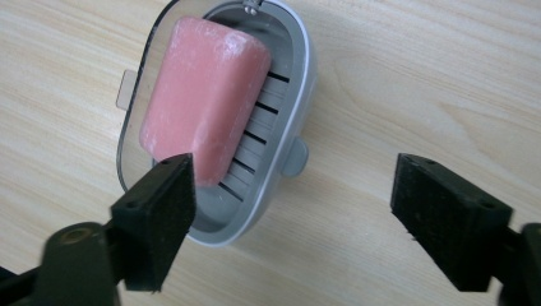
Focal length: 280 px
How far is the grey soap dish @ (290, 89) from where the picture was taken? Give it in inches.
About 5.5 inches.
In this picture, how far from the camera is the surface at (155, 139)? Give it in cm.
About 16.2 centimetres.
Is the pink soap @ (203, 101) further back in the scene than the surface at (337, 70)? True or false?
False.
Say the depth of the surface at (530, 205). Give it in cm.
About 17.0 centimetres.
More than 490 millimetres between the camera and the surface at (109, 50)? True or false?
False.
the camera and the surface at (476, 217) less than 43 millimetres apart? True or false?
False.
